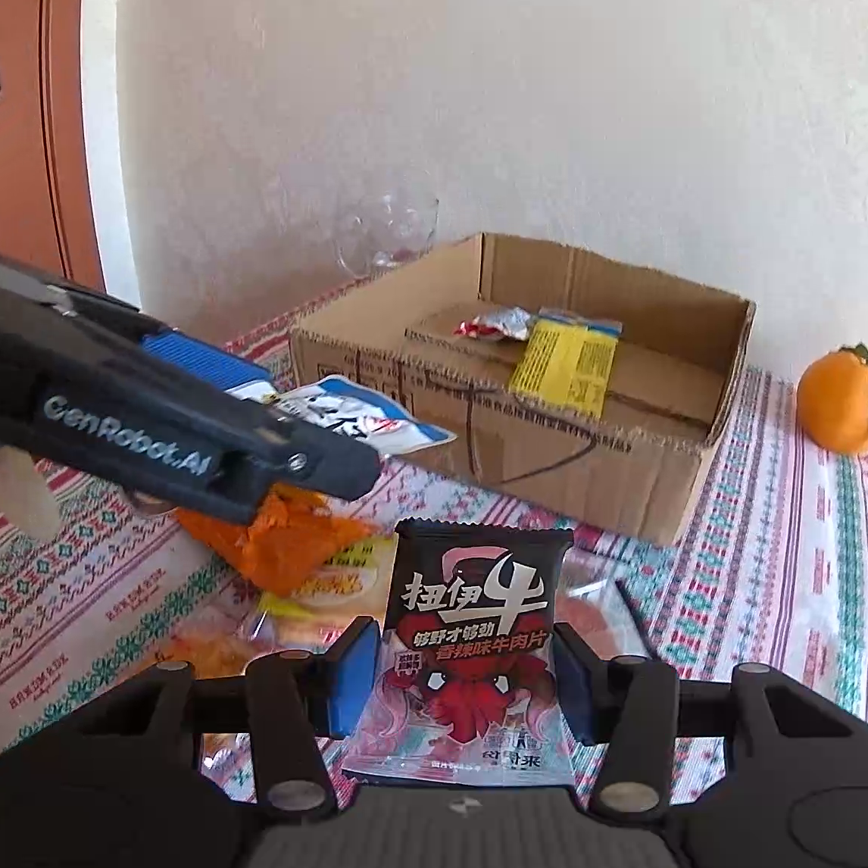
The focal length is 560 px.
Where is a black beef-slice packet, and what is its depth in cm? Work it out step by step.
Location: (473, 591)
Opposite edges: (391, 588), (554, 599)
Apparent size = √((554 − 391)² + (599 − 588)²) = 163 px
Physical size ≈ 4.3 cm
Depth = focal length × physical size ÷ apparent size = 560 × 4.3 ÷ 163 = 14.8 cm
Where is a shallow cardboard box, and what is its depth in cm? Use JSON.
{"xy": [632, 469], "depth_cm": 25.5}
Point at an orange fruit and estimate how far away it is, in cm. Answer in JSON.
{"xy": [843, 400], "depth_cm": 35.0}
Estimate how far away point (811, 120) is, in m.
0.313
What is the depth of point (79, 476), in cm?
31.3
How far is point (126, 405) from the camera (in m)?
0.083
